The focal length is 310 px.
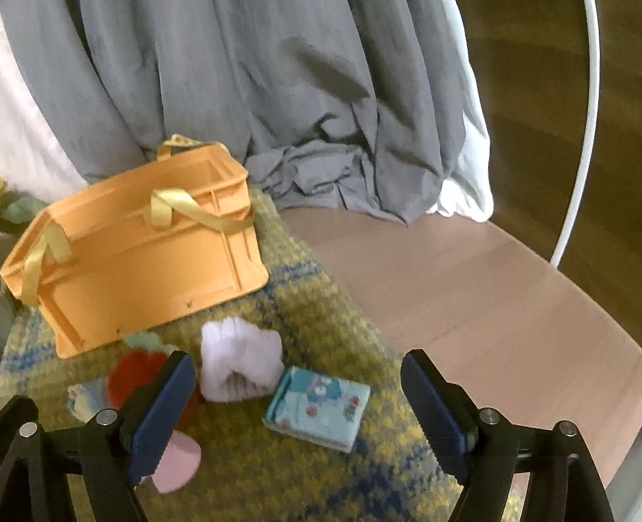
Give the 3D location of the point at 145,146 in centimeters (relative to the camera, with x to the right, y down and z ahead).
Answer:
(-27.5, -18.4, 40.6)

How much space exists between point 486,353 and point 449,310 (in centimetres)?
6.7

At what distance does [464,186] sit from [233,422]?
1.567 feet

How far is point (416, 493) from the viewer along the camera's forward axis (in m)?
0.17

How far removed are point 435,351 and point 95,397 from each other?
1.065 feet

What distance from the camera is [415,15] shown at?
0.30m

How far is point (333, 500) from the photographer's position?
0.17 meters

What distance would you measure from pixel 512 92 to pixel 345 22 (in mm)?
257

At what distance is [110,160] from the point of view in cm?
37.8

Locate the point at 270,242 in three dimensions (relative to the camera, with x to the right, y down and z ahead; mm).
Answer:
(-72, -27, 438)

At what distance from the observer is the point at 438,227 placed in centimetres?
46.0

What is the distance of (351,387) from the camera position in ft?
0.72

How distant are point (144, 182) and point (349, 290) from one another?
31.7 cm

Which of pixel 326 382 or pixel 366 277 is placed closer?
pixel 326 382

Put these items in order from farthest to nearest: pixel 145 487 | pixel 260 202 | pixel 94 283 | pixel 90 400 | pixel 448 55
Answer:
1. pixel 260 202
2. pixel 448 55
3. pixel 94 283
4. pixel 90 400
5. pixel 145 487

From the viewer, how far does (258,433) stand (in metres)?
0.21

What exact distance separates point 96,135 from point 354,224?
429 mm

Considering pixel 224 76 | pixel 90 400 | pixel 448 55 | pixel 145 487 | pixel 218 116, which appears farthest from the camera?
pixel 218 116

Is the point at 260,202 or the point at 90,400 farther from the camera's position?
the point at 260,202

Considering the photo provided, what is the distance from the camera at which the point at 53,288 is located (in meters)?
0.23

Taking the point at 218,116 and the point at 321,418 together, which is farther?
the point at 218,116

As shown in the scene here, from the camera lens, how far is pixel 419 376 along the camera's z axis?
0.09m

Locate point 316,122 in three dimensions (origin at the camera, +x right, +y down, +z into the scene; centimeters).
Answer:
(-0.5, -23.8, 49.2)
